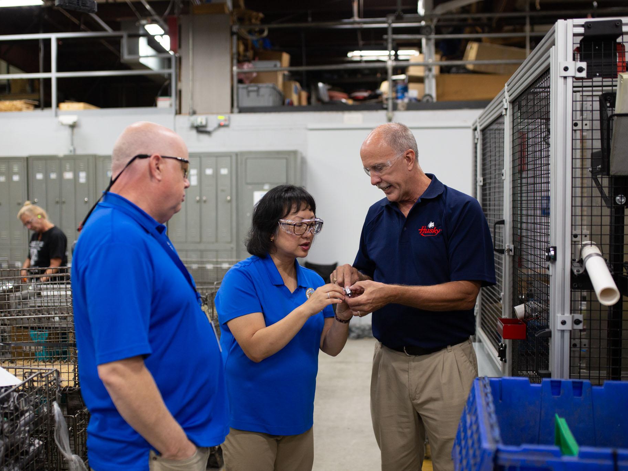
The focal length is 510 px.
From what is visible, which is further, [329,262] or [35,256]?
[329,262]

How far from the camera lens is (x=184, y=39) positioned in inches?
281

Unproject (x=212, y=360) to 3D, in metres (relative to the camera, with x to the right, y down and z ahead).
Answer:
(-0.27, 0.33, 1.35)

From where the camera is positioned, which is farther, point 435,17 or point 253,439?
point 435,17

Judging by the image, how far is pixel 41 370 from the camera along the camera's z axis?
1827 millimetres

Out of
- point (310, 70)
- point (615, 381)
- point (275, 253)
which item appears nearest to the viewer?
point (615, 381)

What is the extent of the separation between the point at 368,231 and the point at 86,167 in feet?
18.8

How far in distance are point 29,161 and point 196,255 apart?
266cm

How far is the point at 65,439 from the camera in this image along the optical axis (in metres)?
1.57

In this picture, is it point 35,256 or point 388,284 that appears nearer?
point 388,284

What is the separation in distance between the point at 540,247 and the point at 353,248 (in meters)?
4.87

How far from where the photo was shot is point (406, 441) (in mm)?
1982

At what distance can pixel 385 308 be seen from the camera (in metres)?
2.00

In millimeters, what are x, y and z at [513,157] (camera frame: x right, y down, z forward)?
(979, -381, 2499)

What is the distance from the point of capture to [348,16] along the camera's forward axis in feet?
32.5

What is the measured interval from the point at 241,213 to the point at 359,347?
90.4 inches

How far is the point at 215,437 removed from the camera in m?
1.32

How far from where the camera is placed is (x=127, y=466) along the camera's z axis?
1241 millimetres

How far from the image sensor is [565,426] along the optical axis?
3.63 feet

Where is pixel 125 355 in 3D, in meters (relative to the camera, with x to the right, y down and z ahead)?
(-0.42, 0.26, 1.10)

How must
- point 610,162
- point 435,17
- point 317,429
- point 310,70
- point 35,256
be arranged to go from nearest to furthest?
point 610,162 → point 317,429 → point 35,256 → point 435,17 → point 310,70

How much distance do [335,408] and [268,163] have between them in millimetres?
3432

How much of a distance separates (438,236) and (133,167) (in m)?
1.14
